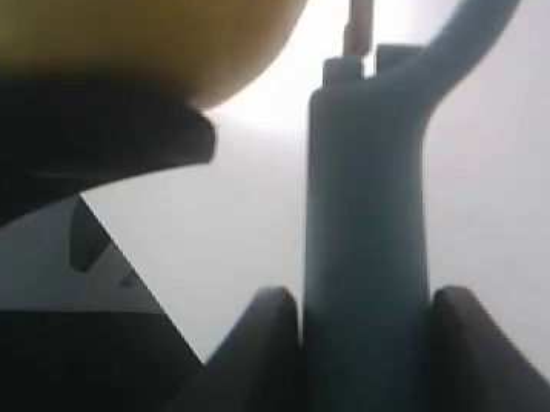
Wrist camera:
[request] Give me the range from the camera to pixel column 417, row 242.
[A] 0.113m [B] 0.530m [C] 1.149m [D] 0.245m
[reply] A
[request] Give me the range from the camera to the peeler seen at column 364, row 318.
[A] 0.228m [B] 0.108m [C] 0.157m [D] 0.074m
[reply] B
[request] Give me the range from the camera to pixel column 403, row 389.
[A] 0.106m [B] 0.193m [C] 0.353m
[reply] A
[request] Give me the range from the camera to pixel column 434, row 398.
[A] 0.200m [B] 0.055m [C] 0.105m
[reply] C
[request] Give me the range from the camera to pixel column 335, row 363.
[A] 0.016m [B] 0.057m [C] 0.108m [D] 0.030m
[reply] C
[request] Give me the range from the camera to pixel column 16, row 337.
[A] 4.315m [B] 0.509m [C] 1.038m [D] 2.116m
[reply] C
